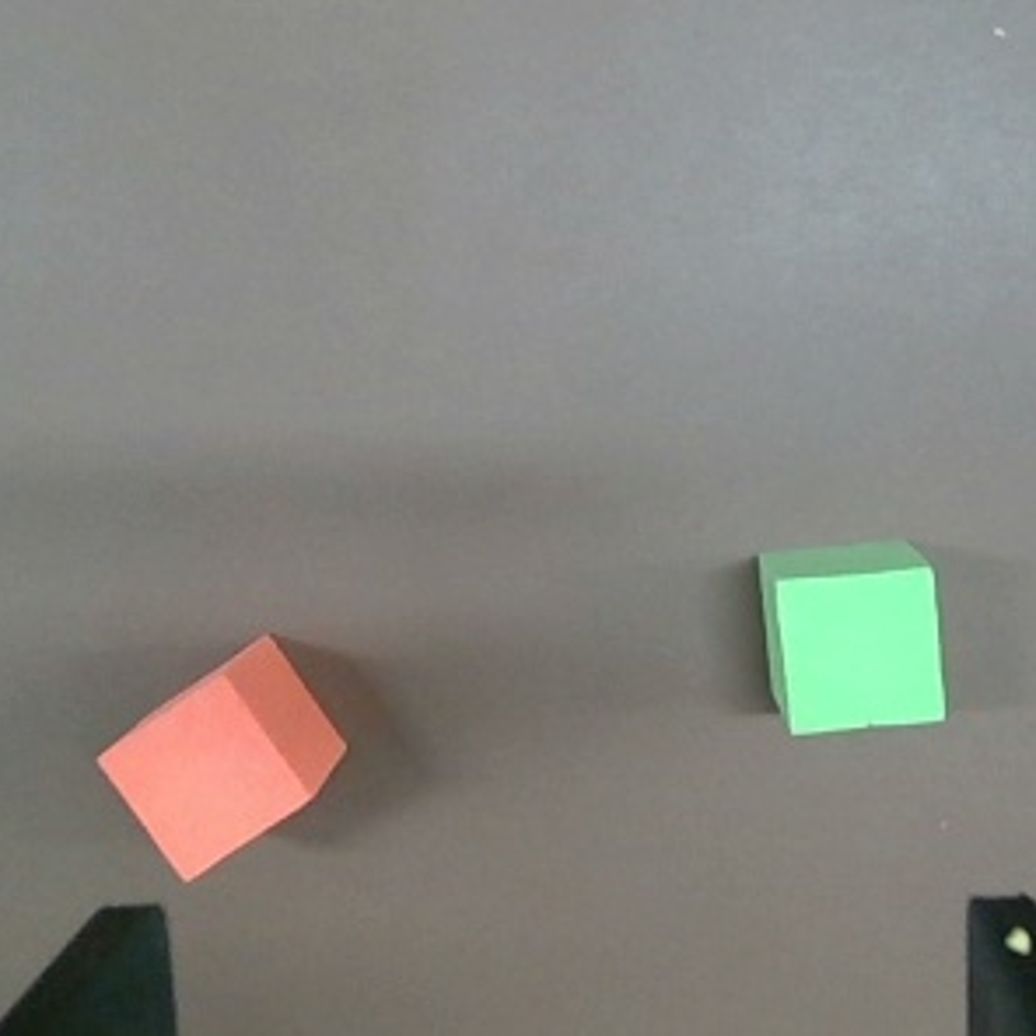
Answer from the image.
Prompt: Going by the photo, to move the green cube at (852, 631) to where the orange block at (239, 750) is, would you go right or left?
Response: Left

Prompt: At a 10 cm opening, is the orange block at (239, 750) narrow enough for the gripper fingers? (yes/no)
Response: Yes

